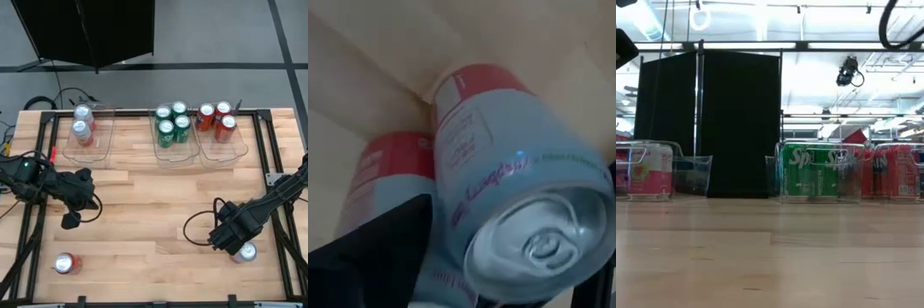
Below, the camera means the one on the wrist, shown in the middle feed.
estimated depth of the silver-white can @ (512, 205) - 80 mm
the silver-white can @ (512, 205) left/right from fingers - left by 4 mm
